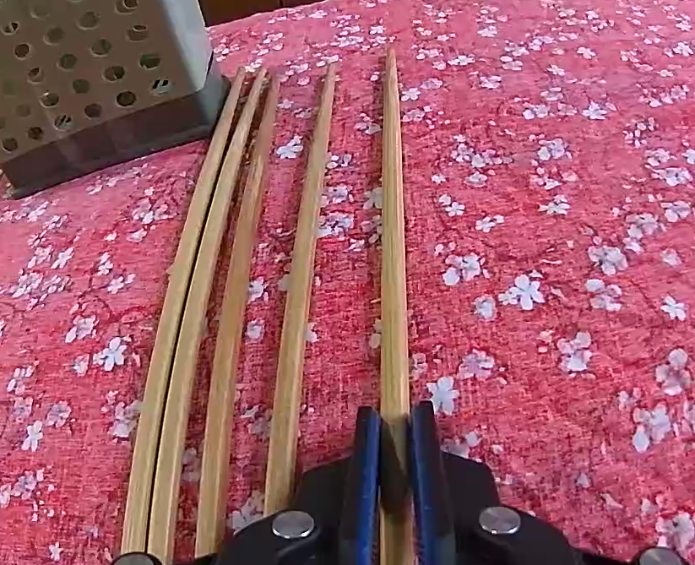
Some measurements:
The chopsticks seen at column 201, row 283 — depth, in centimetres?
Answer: About 16.4cm.
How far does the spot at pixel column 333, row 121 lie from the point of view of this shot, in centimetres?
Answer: The depth is 21.5cm.
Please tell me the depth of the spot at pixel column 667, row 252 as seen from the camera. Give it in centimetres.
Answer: 14.1cm, roughly.
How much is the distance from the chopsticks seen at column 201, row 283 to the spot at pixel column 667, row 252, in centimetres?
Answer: I'd say 14.9cm.
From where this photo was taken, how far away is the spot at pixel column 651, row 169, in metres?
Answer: About 0.167m from the camera.
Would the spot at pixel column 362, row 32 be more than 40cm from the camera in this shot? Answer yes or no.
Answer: no
